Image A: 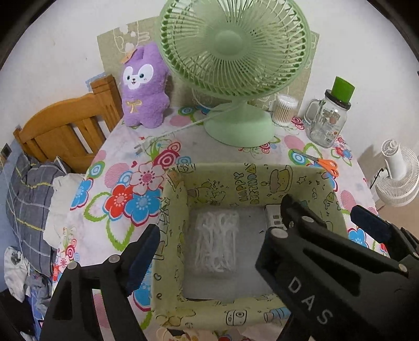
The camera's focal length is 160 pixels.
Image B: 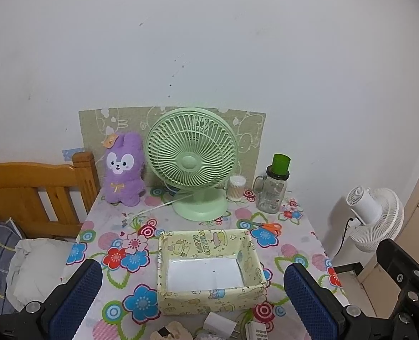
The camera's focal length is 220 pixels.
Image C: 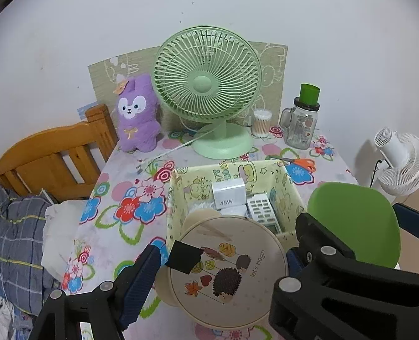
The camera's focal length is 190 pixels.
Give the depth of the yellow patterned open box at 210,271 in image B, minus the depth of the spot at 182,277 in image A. 11.6 inches.
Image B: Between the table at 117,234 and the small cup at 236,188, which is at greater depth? The small cup.
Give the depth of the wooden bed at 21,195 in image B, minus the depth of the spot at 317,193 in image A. 19.2 inches.
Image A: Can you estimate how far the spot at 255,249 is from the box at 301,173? 4.7 inches.
